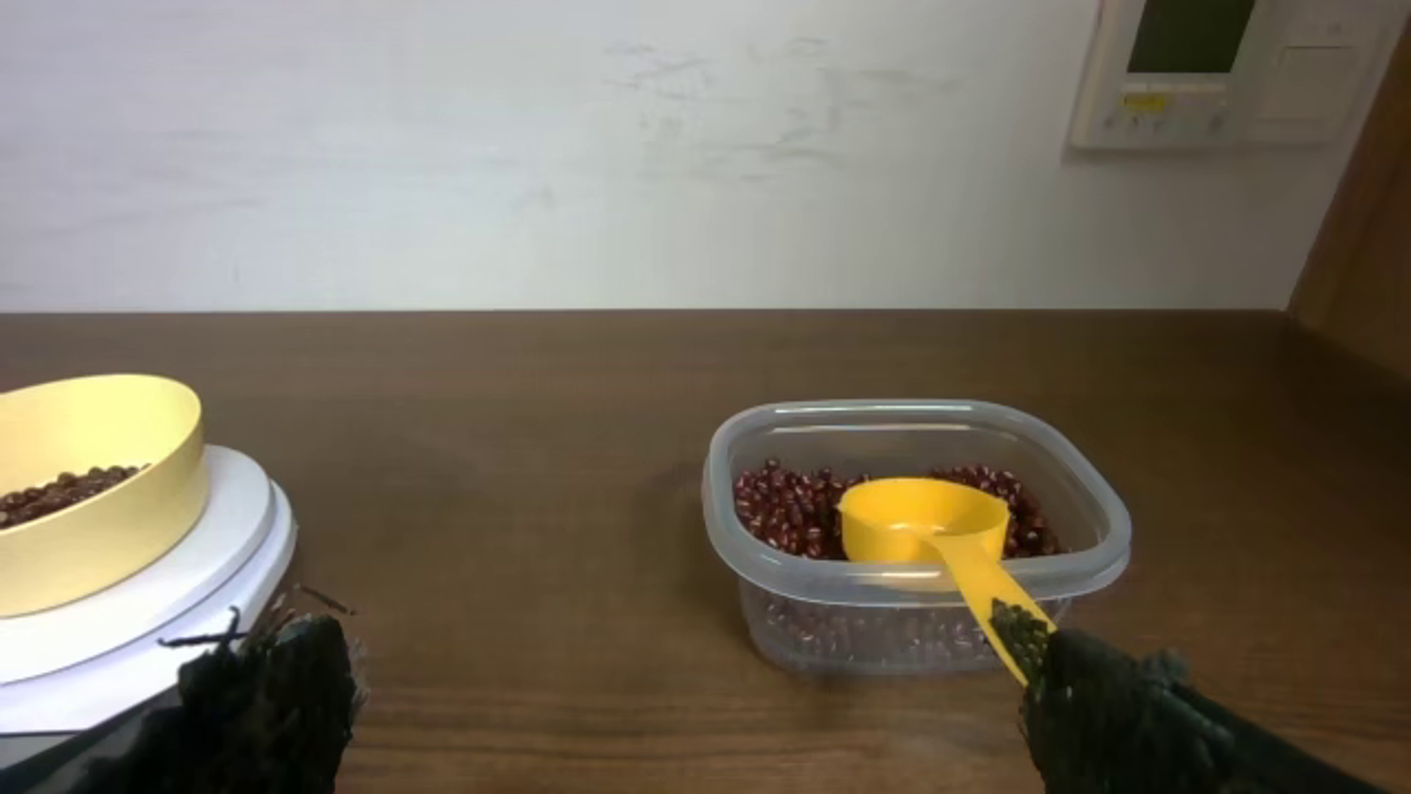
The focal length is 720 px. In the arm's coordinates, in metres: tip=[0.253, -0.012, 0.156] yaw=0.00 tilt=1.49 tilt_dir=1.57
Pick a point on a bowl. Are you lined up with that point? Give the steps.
Bowl: at (104, 420)
Where the gripper would land if lowered straight down: below the picture
Error right in the picture ≈ -0.281 m
Error up in the picture ≈ 0.218 m
Picture right, in the arm's axes = (cos(yaw), sin(yaw)) = (cos(0.00), sin(0.00)) = (1.000, 0.000)
Picture up, in the arm's axes = (-sin(yaw), cos(yaw)) = (0.000, 1.000)
Move = error right · picture right + error up · picture up = -0.281 · (1.000, 0.000) + 0.218 · (0.000, 1.000) = (-0.281, 0.218) m
New position = tip + move = (0.253, -0.012) + (-0.281, 0.218) = (-0.028, 0.206) m
Distance to move = √((-0.281)² + 0.218²) = 0.356 m
Lined up (within 0.02 m)? 0.356 ≥ 0.02, so no
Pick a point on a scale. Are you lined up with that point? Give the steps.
Scale: at (91, 664)
Where the gripper would land if lowered straight down: below the picture
Error right in the picture ≈ -0.228 m
Error up in the picture ≈ 0.115 m
Picture right, in the arm's axes = (cos(yaw), sin(yaw)) = (cos(0.00), sin(0.00)) = (1.000, 0.000)
Picture up, in the arm's axes = (-sin(yaw), cos(yaw)) = (0.000, 1.000)
Move = error right · picture right + error up · picture up = -0.228 · (1.000, 0.000) + 0.115 · (0.000, 1.000) = (-0.228, 0.115) m
New position = tip + move = (0.253, -0.012) + (-0.228, 0.115) = (0.025, 0.103) m
Distance to move = √((-0.228)² + 0.115²) = 0.255 m
Lined up (within 0.02 m)? 0.255 ≥ 0.02, so no
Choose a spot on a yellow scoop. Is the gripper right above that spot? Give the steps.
Yellow scoop: at (898, 508)
Where the gripper would land if lowered straight down: below the picture
Error right in the picture ≈ 0.086 m
Error up in the picture ≈ 0.184 m
Picture right, in the arm's axes = (cos(yaw), sin(yaw)) = (cos(0.00), sin(0.00)) = (1.000, 0.000)
Picture up, in the arm's axes = (-sin(yaw), cos(yaw)) = (0.000, 1.000)
Move = error right · picture right + error up · picture up = 0.086 · (1.000, 0.000) + 0.184 · (0.000, 1.000) = (0.086, 0.184) m
New position = tip + move = (0.253, -0.012) + (0.086, 0.184) = (0.339, 0.172) m
Distance to move = √(0.086² + 0.184²) = 0.203 m
Lined up (within 0.02 m)? 0.203 ≥ 0.02, so no
